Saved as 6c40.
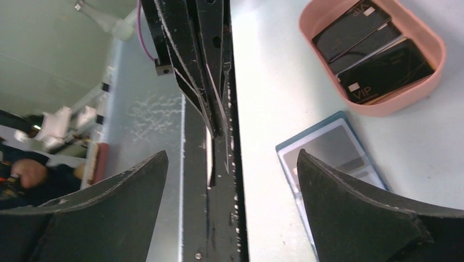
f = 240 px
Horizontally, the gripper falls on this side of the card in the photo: left
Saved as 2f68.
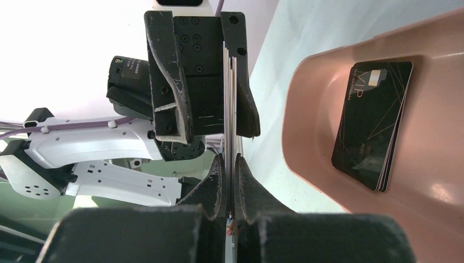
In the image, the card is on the right.
